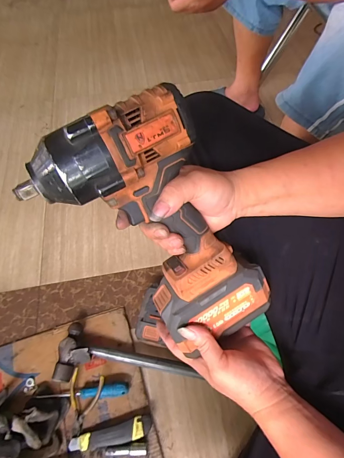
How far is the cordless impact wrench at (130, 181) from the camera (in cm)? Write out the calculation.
Opposite edges: (77, 119), (197, 357)
Actual size across the line of sight ≈ 29.9 cm
Apparent size = √((197 - 77)² + (357 - 119)²) = 267 px
Focal length ≈ 300 px
Depth = focal length × actual size / apparent size = 300 × 29.9 / 267 = 33.6 cm
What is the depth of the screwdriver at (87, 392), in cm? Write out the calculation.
Opposite edges: (34, 398), (128, 384)
Actual size across the line of sight ≈ 19.5 cm
Apparent size = √((128 - 34)² + (398 - 384)²) = 95 px
Depth = focal length × actual size / apparent size = 300 × 19.5 / 95 = 61.6 cm
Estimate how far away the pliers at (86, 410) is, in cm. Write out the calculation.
Opposite edges: (77, 368), (72, 436)
Actual size across the line of sight ≈ 13.6 cm
Apparent size = √((77 - 72)² + (436 - 368)²) = 68 px
Depth = focal length × actual size / apparent size = 300 × 13.6 / 68 = 60.0 cm
